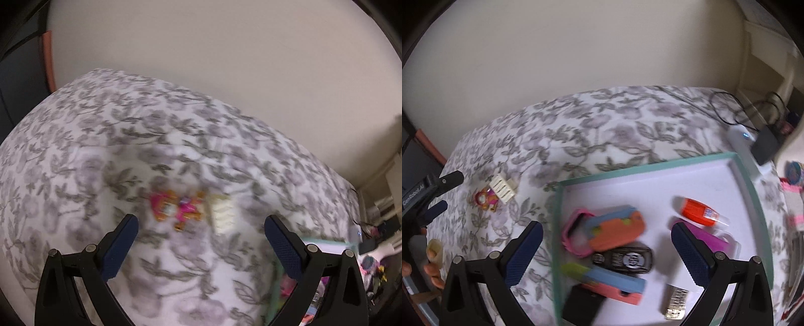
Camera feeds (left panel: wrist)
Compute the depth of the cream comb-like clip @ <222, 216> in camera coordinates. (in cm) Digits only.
20.2
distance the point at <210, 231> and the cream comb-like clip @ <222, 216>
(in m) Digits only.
0.042
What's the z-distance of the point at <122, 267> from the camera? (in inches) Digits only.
6.5
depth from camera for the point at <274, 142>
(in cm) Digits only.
38.4
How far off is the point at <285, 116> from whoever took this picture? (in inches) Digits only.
15.9
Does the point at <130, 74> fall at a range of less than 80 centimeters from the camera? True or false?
true
